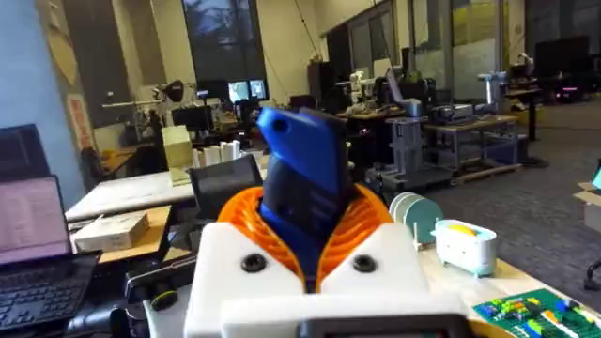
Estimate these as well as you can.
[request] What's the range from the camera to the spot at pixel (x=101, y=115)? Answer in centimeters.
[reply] Approximately 354.4 cm.
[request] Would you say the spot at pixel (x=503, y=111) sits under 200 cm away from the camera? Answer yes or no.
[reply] No.
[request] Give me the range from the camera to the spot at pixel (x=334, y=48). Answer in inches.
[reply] Approximately 239.4 in.
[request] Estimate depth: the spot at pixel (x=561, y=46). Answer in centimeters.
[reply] Approximately 466.4 cm.
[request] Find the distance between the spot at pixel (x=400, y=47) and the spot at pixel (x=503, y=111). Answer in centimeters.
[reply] Approximately 172.9 cm.
